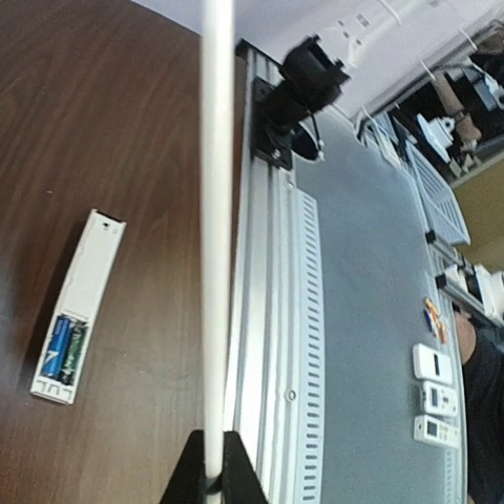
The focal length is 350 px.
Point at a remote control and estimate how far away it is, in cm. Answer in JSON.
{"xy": [88, 285], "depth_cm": 24.9}
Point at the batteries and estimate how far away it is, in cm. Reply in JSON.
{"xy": [66, 350], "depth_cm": 22.3}
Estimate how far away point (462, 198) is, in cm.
232.6
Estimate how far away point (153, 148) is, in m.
0.367
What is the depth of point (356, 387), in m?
0.388
